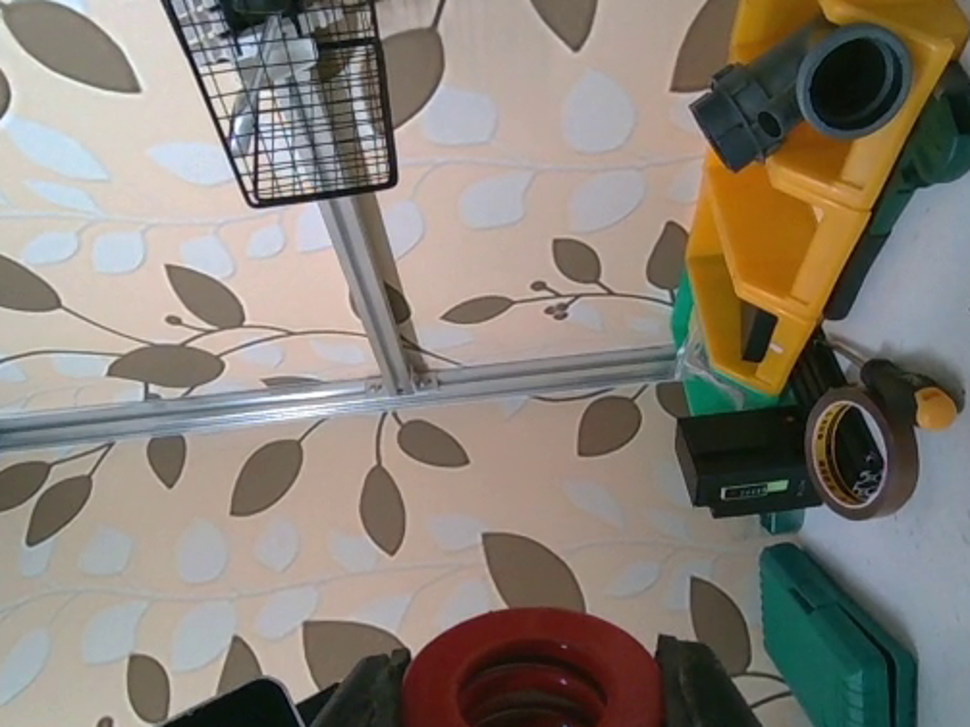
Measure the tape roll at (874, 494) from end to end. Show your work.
Physical size ≈ 9.7 cm
Edge pixels: (861, 388), (861, 519)
Size in pixels = 519 - 388 = 131 px
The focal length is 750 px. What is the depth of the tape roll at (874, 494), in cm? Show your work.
Distance = focal length * physical size / size in pixels = 750 * 9.7 / 131 = 55.5 cm
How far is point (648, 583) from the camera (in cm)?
81.9
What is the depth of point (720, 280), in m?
0.739
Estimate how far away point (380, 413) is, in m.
0.947
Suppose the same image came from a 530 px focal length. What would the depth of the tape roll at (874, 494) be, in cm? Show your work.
Distance = focal length * physical size / size in pixels = 530 * 9.7 / 131 = 39.2 cm
